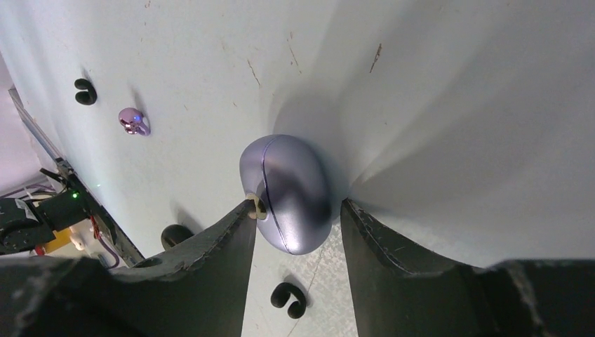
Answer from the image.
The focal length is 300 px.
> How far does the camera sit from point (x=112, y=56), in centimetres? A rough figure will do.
about 25cm
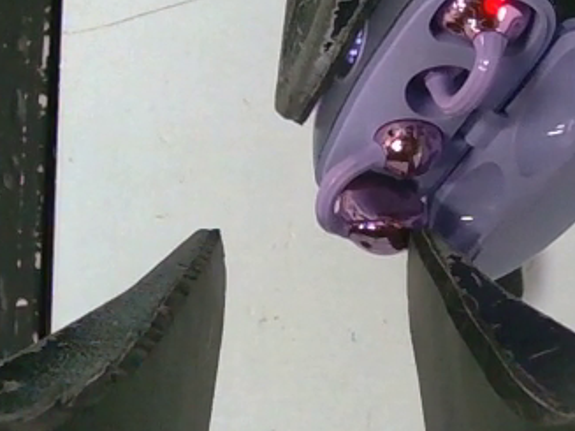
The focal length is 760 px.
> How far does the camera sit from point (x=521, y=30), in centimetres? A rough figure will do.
about 12cm
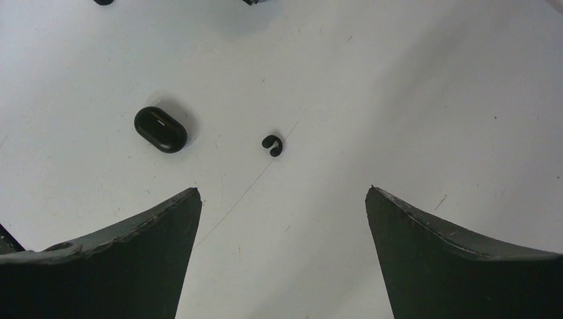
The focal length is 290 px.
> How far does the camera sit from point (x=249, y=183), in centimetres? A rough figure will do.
about 35cm
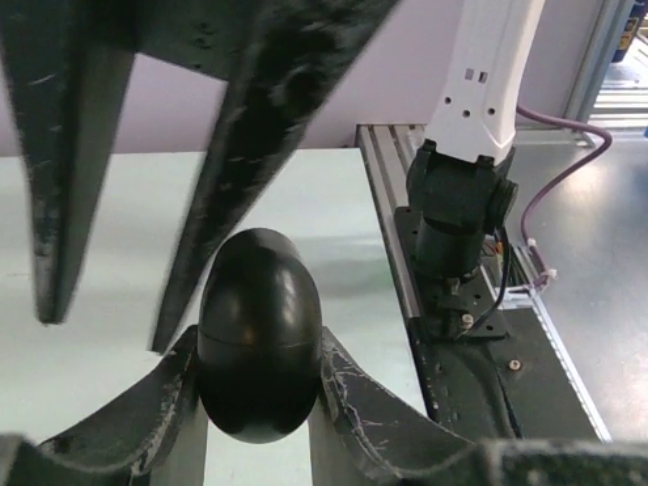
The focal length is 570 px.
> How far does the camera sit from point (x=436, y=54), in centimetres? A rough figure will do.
about 77cm
